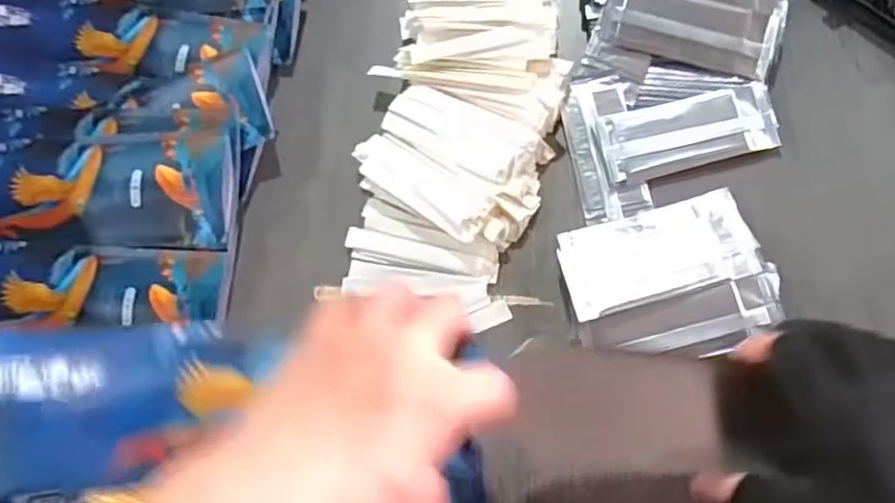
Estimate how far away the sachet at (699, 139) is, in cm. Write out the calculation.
Endpoints: (602, 155), (774, 112)
Physical size ≈ 12.4 cm
Size in pixels = √((774 − 602)² + (155 − 112)²) = 177 px
Focal length ≈ 630 px
Depth = focal length × physical size ÷ size in pixels = 630 × 12.4 ÷ 177 = 44.1 cm
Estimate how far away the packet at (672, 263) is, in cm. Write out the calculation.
Endpoints: (565, 282), (750, 229)
Physical size ≈ 12.4 cm
Size in pixels = √((750 − 565)² + (282 − 229)²) = 192 px
Depth = focal length × physical size ÷ size in pixels = 630 × 12.4 ÷ 192 = 40.7 cm
